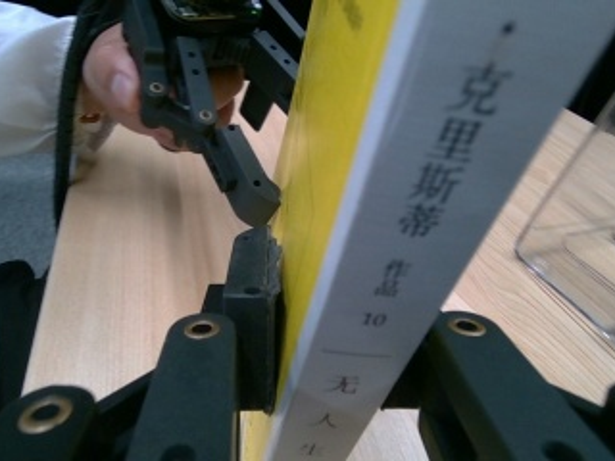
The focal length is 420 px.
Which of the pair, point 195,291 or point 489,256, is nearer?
point 195,291

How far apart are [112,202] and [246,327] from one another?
0.251 metres

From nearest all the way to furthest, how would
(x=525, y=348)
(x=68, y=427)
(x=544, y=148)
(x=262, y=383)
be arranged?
(x=68, y=427) → (x=262, y=383) → (x=525, y=348) → (x=544, y=148)

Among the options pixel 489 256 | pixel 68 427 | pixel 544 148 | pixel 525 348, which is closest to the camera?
pixel 68 427

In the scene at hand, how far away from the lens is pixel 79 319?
212 mm

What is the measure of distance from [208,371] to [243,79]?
19.6 centimetres

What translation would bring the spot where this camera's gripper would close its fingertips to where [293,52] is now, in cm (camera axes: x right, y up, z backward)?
(-0.8, 9.9, -10.4)

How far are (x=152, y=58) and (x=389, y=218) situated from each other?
161 mm

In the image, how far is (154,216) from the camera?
11.30 inches

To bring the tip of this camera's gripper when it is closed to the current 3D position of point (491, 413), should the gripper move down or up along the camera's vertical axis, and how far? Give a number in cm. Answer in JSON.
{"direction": "down", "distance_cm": 1.7}

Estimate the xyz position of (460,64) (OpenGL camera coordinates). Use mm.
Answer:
(14, 16, -41)

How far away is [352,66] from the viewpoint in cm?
5.7

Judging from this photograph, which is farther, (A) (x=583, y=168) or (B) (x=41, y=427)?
(A) (x=583, y=168)

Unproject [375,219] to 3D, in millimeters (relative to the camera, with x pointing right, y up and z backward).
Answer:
(8, 1, -52)

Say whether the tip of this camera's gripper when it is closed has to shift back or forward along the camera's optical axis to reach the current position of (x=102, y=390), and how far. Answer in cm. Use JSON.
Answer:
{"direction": "forward", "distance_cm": 7.2}

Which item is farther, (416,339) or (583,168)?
(583,168)

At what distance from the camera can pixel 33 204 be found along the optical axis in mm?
1157

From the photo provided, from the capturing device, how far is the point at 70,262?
241 mm

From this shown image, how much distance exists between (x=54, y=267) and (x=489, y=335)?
24.3cm

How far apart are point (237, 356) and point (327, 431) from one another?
0.028m

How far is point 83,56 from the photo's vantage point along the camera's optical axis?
23.1cm

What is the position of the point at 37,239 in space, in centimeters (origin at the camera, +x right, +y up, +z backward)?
(-71.8, -2.3, -105.6)

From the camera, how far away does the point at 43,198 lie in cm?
118.3

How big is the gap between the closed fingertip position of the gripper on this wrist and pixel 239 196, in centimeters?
6.9

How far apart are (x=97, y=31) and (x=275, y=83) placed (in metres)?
0.108

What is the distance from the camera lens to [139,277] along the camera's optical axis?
24.1cm

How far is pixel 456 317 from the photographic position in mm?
77
